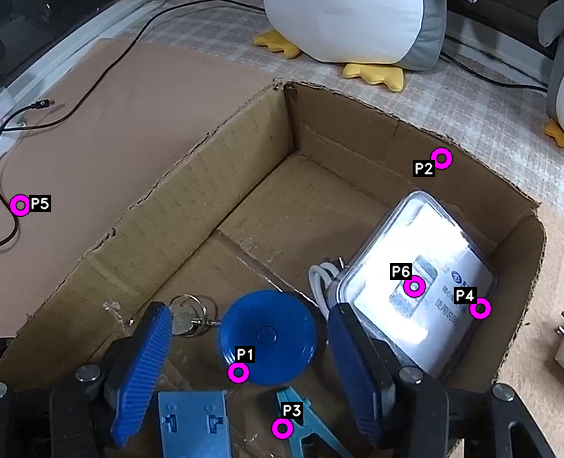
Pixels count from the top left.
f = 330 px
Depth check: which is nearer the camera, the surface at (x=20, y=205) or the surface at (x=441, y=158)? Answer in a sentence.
It's the surface at (x=441, y=158).

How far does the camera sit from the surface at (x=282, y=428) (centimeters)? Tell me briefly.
Approximately 14.8 centimeters.

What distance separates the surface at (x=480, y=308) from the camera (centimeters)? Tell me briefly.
Looks like 13.8 centimeters.

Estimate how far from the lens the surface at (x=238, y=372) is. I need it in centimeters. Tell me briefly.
Somewhere near 15.2 centimeters.

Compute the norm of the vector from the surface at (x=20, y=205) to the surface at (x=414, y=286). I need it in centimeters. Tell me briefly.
About 33.3 centimeters.

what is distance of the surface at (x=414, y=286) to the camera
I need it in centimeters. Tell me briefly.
Approximately 13.6 centimeters.

